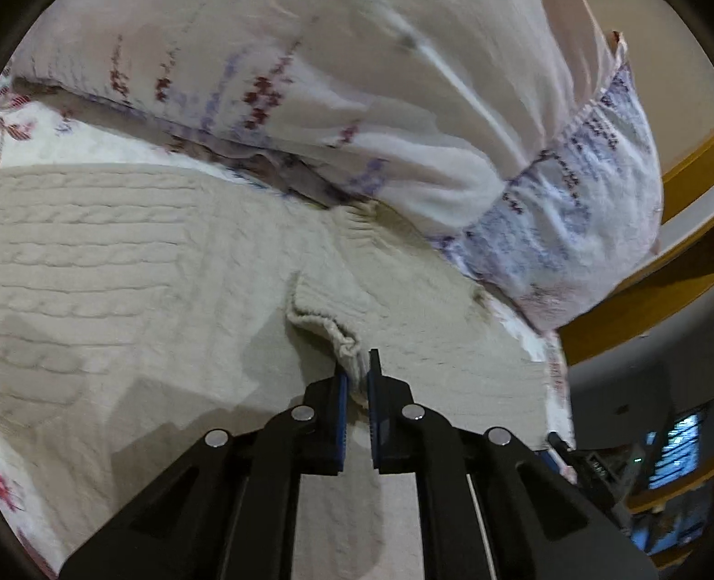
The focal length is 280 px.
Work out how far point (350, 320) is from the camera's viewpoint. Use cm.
17.5
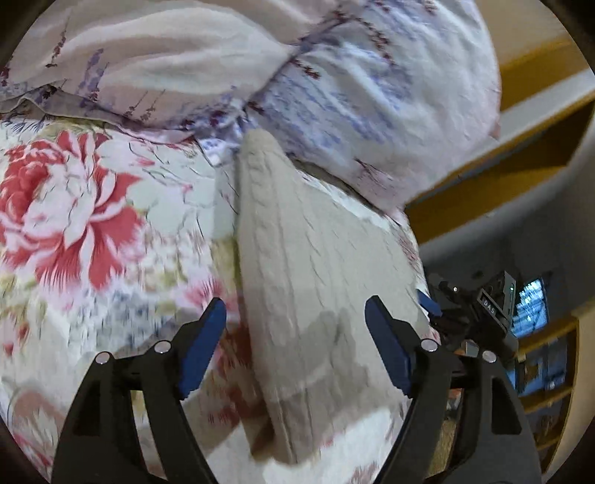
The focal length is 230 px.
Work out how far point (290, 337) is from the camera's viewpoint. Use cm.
11.6
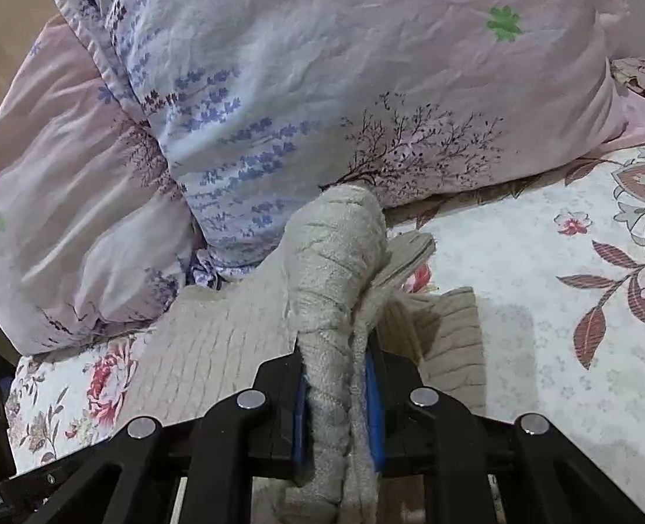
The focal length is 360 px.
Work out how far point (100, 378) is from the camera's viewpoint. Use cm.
36.0
